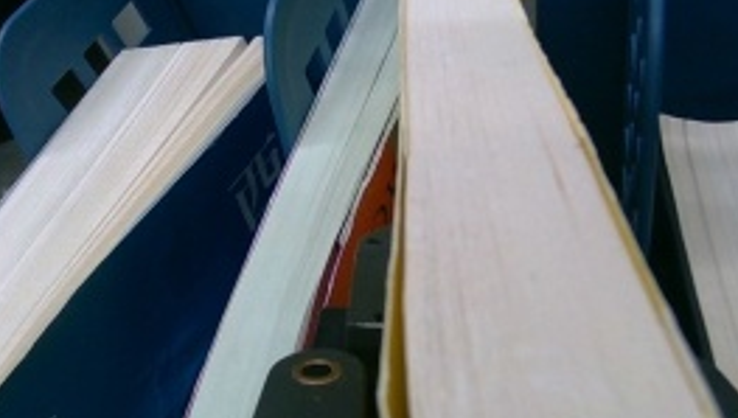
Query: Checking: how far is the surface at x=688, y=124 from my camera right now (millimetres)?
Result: ~168 millimetres
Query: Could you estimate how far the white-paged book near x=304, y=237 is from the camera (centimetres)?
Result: ~12.9 centimetres
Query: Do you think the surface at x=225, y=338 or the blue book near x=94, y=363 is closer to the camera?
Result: the surface at x=225, y=338
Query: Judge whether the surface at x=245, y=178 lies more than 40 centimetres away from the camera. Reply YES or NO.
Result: NO
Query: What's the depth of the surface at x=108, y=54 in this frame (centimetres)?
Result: ~20.8 centimetres
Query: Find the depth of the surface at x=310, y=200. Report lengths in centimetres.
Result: ~13.6 centimetres
